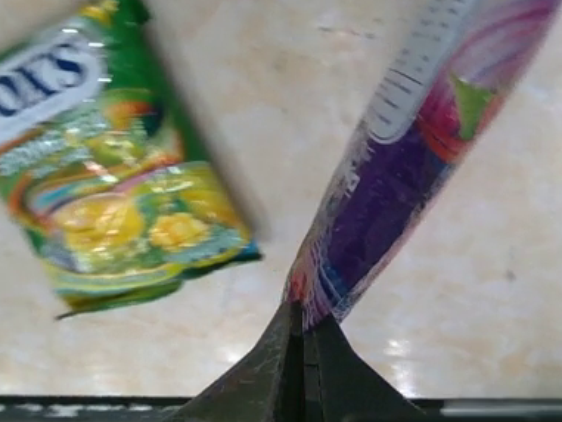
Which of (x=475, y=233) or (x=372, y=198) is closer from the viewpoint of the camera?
(x=372, y=198)

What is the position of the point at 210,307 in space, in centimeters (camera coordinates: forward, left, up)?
(35.4, 4.3, -5.9)

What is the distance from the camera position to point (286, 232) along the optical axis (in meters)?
0.32

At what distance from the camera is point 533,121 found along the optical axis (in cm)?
25.6

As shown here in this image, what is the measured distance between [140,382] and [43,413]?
96 millimetres

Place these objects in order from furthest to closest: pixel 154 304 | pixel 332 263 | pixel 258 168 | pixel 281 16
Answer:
pixel 154 304, pixel 258 168, pixel 281 16, pixel 332 263

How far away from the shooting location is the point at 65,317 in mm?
390

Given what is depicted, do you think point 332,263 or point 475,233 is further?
point 475,233

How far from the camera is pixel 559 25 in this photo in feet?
0.78

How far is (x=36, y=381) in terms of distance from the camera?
16.79 inches

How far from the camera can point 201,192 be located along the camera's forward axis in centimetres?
29.4

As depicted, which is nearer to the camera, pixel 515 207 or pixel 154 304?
pixel 515 207

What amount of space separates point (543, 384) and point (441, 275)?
9.3 cm

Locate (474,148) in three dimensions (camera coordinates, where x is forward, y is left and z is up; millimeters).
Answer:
(269, -92, 30)

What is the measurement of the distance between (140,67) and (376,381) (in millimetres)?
222

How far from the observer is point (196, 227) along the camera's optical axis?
0.30 meters

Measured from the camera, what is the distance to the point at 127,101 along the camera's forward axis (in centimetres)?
27.7

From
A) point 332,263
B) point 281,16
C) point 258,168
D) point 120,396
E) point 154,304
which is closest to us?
point 332,263

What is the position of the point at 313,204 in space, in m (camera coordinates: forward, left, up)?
(0.305, -0.017, 0.003)

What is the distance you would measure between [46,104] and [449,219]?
204 millimetres

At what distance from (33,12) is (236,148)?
0.393 feet

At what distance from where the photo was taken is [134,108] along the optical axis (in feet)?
0.91

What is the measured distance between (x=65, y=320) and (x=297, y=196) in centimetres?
19.1
